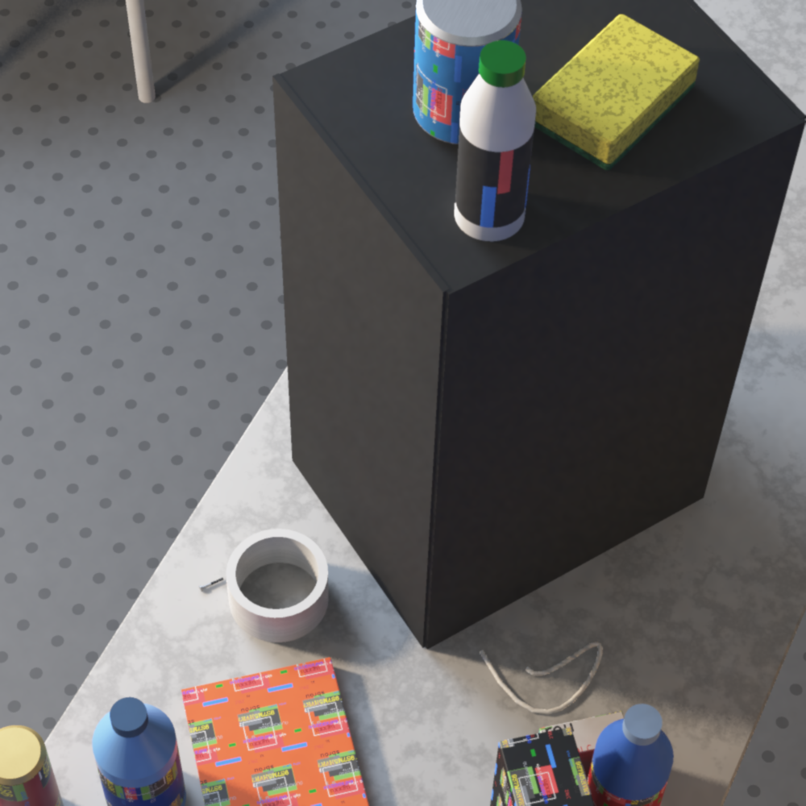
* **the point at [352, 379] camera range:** 165 cm.
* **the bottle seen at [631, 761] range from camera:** 158 cm.
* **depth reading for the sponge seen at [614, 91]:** 145 cm.
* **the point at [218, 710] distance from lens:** 177 cm.
